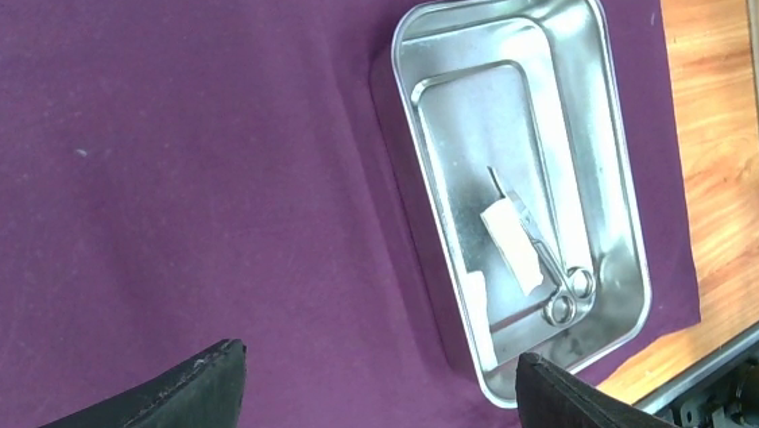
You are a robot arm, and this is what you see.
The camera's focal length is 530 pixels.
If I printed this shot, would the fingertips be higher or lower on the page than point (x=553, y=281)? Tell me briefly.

The fingertips are lower in the shot.

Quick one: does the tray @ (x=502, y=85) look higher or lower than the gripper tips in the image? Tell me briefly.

The tray @ (x=502, y=85) is higher in the image.

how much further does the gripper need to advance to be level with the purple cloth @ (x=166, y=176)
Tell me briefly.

About 13.2 centimetres.

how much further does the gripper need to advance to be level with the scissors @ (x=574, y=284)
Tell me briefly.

About 18.2 centimetres.

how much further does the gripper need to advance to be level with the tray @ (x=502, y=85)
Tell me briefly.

About 25.2 centimetres.

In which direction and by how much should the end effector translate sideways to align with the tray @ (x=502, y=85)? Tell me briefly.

7.7 centimetres to the right.

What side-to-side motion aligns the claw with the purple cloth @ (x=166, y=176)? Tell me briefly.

Roughly 11.1 centimetres to the left.

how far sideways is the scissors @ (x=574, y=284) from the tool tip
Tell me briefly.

From here, 14.5 centimetres to the right.

